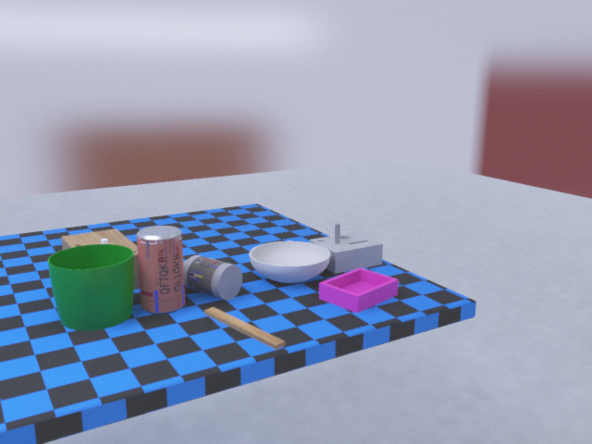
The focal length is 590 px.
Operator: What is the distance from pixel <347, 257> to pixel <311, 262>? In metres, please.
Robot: 0.066 m.
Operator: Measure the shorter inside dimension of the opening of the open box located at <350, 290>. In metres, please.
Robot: 0.066 m.
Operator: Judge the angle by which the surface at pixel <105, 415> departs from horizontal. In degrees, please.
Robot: 90 degrees.
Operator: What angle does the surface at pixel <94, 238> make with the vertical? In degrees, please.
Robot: 90 degrees.
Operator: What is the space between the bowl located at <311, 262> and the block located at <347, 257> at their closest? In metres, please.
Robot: 0.008 m.
